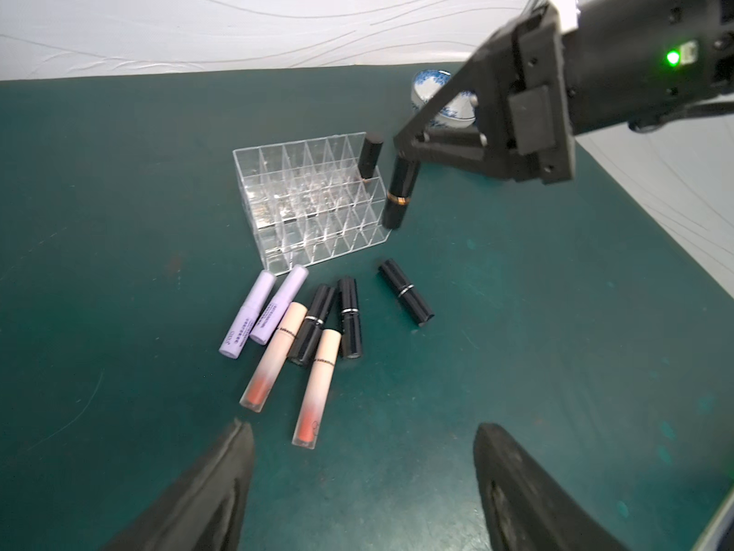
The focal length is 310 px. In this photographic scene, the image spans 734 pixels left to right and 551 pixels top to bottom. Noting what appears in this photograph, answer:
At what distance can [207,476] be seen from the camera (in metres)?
0.07

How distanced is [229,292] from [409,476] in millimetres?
224

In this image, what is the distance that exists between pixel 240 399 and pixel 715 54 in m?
0.33

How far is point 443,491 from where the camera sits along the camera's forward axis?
264 millimetres

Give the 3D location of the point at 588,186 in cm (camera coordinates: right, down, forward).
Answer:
(38.3, -14.5, 53.1)

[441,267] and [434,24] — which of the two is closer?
[441,267]

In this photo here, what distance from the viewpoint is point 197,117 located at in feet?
1.28

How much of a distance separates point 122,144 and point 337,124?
265 mm

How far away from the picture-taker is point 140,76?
0.40 m

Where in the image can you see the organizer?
(324,245)

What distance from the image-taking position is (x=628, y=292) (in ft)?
1.41

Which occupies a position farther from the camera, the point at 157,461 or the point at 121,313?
the point at 121,313

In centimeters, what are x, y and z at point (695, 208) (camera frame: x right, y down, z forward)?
(55.5, -10.6, 52.2)

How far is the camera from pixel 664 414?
1.152 feet

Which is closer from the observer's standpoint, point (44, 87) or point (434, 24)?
point (44, 87)

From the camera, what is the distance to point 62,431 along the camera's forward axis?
0.22 metres

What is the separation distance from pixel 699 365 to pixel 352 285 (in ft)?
1.49

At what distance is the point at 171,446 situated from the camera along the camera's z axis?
234mm
